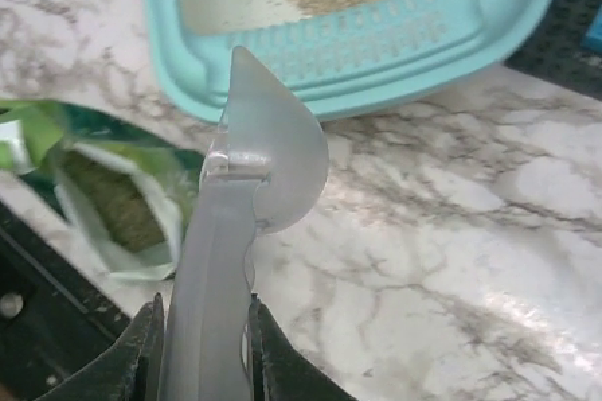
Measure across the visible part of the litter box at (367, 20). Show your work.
Real span ≈ 32.1 cm
Edge pixels: (148, 20), (539, 20)
Apparent span = 539 − 148 = 391 px
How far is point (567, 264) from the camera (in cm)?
43.7
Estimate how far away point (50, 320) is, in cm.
59.1
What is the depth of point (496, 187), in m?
0.462
